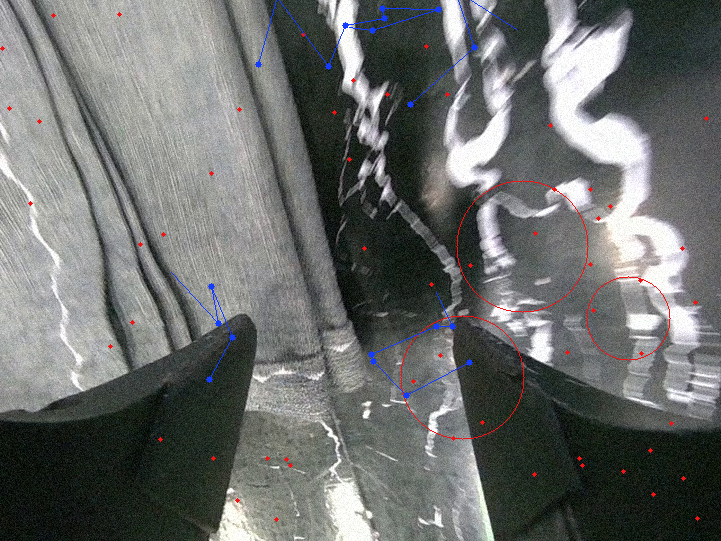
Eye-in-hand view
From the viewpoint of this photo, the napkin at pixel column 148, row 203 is 6.0 inches away.
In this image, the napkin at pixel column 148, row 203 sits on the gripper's left.
